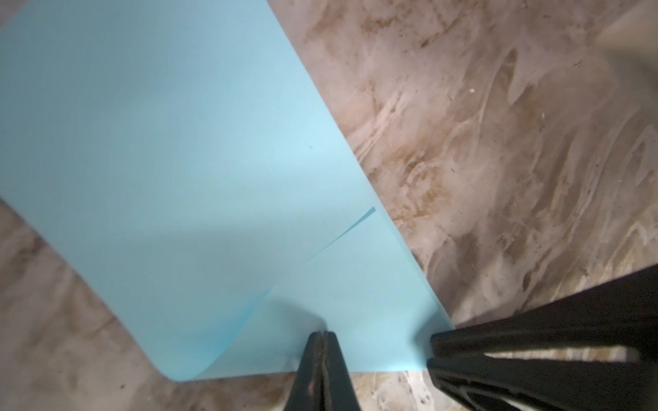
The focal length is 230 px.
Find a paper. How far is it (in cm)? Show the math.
Location: (181, 170)
Edge pixels: (77, 270), (334, 122)
Span in pixels = sqrt((334 - 77)**2 + (270 - 122)**2) = 297 px
Physical span ~ 10.1 cm
Depth = focal length * physical span / span in pixels = 230 * 10.1 / 297 = 7.8 cm
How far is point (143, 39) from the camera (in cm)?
7.3
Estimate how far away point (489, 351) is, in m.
0.091
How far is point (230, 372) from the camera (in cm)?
9.1
